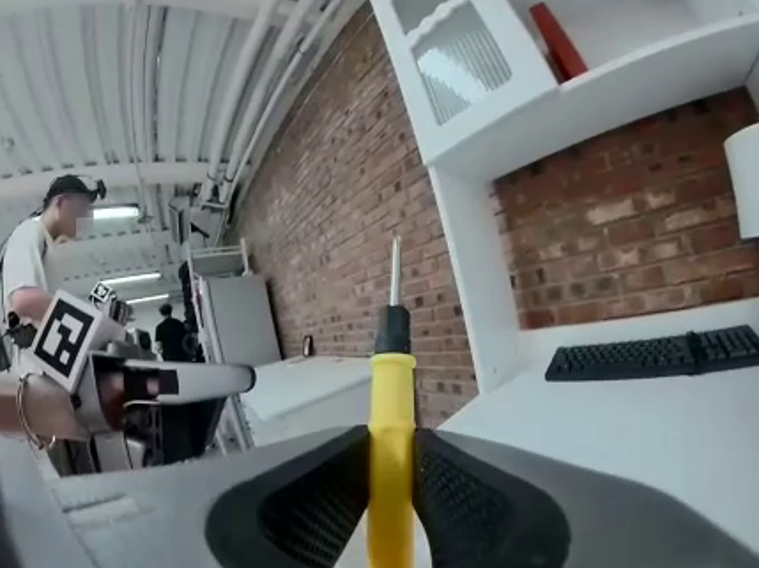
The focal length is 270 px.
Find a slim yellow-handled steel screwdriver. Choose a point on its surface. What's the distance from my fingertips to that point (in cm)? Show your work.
Where the fingertips would meet: at (380, 428), depth ≈ 10.7 cm
Slim yellow-handled steel screwdriver: at (388, 445), depth ≈ 10.1 cm
Forward = object depth − fingertip depth = 10.1 − 10.7 = -0.6 cm
Right of the fingertips ≈ 0.3 cm
Down from the fingertips ≈ 0.4 cm
Distance = √(forward² + right² + down²) = √((-0.6)² + 0.3² + 0.4²) = 0.8 cm
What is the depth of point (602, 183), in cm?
53.3
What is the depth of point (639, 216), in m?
0.487
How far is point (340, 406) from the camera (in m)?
0.908
